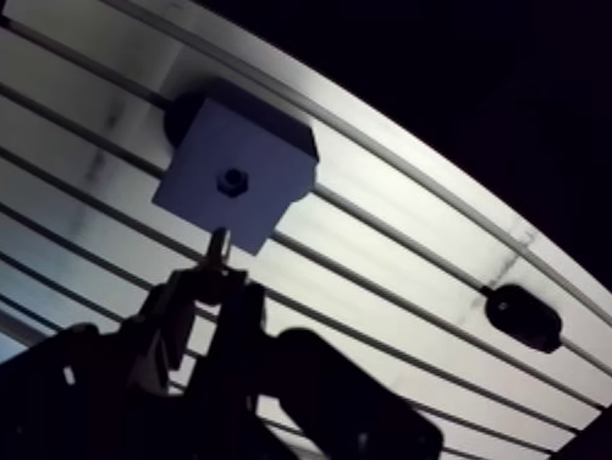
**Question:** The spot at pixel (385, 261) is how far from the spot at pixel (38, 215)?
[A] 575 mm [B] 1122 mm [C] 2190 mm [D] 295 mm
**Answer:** D

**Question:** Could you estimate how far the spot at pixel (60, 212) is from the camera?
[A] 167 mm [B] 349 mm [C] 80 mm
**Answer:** B

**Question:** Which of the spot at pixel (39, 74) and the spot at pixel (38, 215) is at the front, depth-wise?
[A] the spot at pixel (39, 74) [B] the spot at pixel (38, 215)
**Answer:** A

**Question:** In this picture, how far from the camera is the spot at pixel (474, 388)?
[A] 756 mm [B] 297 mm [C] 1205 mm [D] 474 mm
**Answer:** D

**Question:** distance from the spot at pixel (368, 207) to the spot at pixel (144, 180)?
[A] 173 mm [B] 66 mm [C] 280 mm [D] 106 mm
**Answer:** A

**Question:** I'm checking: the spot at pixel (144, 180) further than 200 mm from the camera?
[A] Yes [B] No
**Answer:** A

